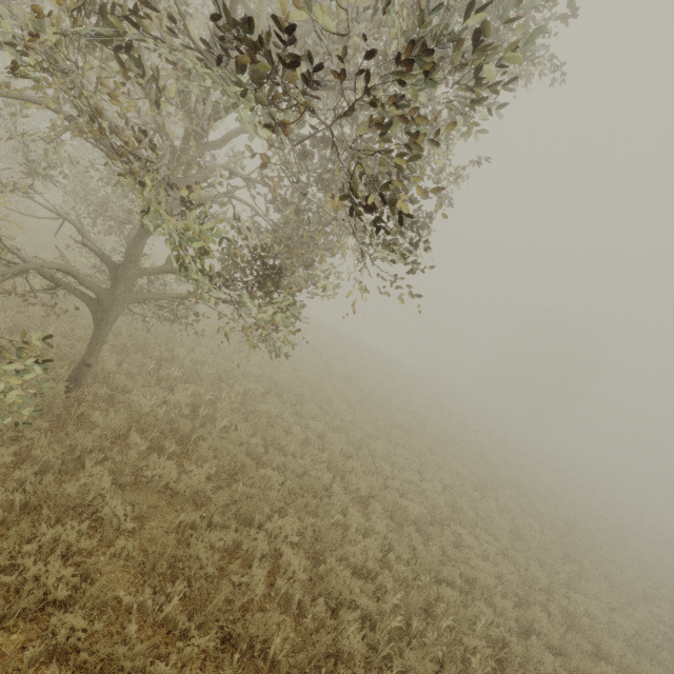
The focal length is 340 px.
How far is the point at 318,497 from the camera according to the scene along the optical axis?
7586 millimetres

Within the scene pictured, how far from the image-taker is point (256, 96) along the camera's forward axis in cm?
233

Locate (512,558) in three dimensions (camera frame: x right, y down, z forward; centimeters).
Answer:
(517, 654, 995)

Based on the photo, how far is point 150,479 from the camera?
5621mm

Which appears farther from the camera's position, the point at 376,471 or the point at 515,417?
the point at 515,417

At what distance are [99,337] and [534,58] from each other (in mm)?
8887

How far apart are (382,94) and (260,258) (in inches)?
116

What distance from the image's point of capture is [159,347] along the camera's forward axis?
9.30 m

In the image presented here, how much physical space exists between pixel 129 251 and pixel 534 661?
35.2 ft

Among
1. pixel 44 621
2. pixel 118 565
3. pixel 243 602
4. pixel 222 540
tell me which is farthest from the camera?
pixel 222 540

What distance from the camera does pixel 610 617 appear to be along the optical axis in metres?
10.1

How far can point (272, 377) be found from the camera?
12938mm

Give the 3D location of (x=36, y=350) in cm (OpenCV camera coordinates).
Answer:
(-583, 26, 654)

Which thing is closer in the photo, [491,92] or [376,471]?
[491,92]

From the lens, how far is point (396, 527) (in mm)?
8453

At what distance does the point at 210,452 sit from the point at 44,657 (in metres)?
3.42

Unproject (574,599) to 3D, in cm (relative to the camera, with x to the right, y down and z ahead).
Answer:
(681, 753, 966)

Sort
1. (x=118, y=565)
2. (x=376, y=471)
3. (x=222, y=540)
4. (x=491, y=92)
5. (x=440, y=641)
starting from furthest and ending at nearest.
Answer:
(x=376, y=471) → (x=440, y=641) → (x=222, y=540) → (x=118, y=565) → (x=491, y=92)

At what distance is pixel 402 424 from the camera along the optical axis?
17016 mm

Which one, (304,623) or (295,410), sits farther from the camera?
(295,410)

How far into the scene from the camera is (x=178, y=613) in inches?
163
